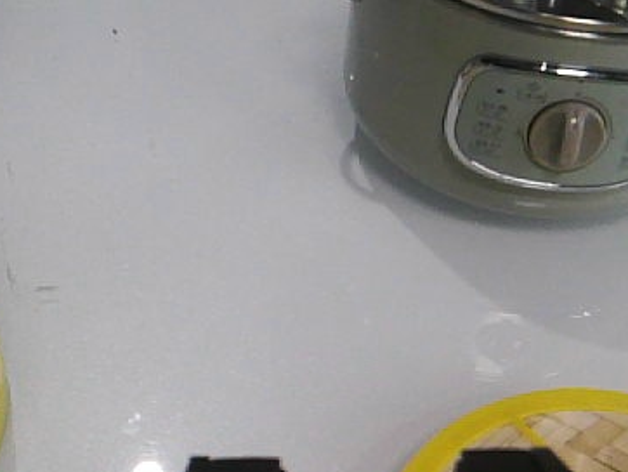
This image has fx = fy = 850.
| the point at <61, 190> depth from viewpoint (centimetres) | 52.3 |
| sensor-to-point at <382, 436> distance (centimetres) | 40.3 |
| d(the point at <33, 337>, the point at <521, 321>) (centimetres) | 25.5 |
